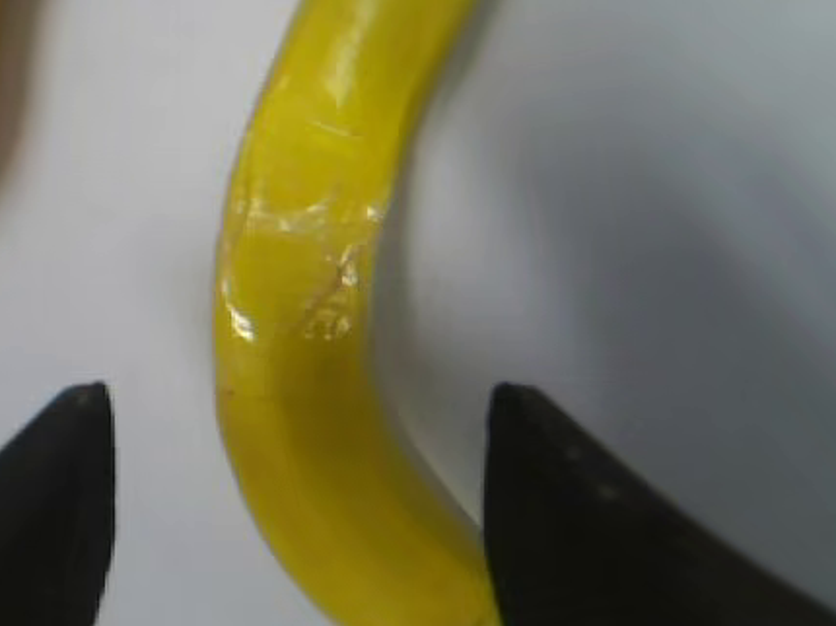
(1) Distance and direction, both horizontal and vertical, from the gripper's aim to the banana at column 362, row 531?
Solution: 1.4 centimetres right, 5.3 centimetres down
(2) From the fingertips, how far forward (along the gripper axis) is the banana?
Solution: about 5.2 centimetres
